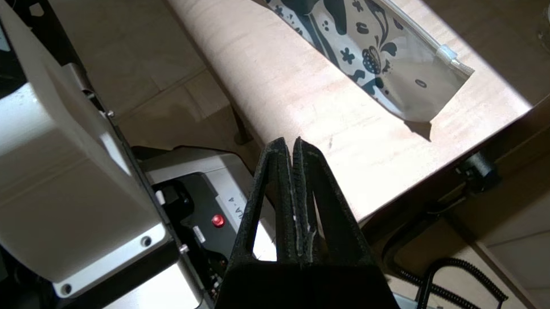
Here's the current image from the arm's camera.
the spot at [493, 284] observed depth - 0.962 meters
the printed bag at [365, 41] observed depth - 0.318 meters
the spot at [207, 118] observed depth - 1.213 meters
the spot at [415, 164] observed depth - 0.318 meters
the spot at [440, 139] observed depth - 0.325 meters
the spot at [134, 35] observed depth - 1.386 meters
